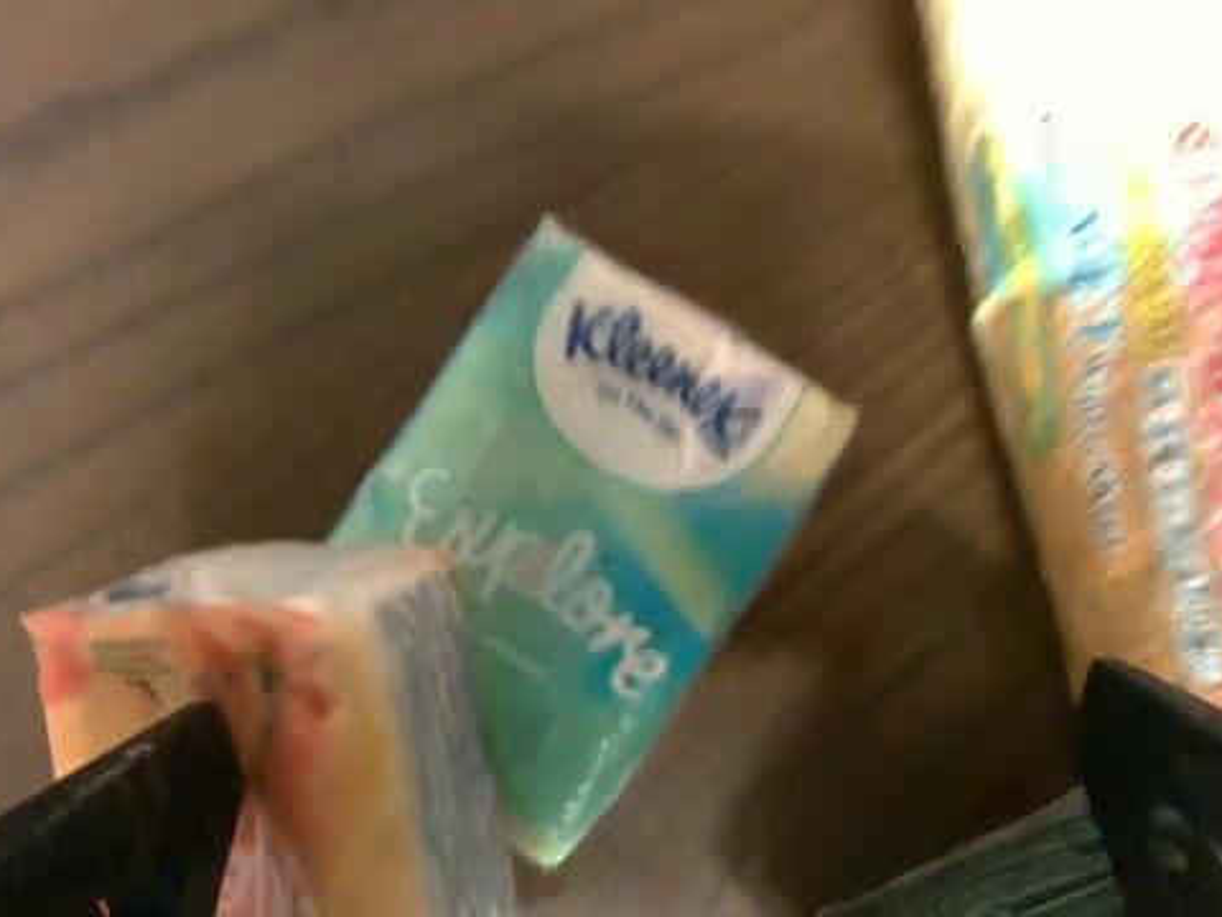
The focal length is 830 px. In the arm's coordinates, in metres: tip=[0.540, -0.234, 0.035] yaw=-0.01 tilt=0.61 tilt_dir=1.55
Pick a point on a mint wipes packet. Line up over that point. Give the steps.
Mint wipes packet: at (607, 459)
Spot straight below the gripper: (630, 740)
Gap right in the image ≈ -0.003 m
Gap up in the image ≈ 0.037 m
Image right, in the arm's axes = (cos(yaw), sin(yaw)) = (cos(-0.01), sin(-0.01)) = (1.000, -0.010)
Image up, in the arm's axes = (-sin(yaw), cos(yaw)) = (0.010, 1.000)
Move = gap right × image right + gap up × image up = -0.003 × (1.000, -0.010) + 0.037 × (0.010, 1.000) = (-0.003, 0.037) m
Target = tip + move = (0.540, -0.234) + (-0.003, 0.037) = (0.537, -0.197) m
Length of the move = √((-0.003)² + 0.037²) = 0.037 m
Lined up before the move (within 0.02 m)? 0.037 ≥ 0.02, so no
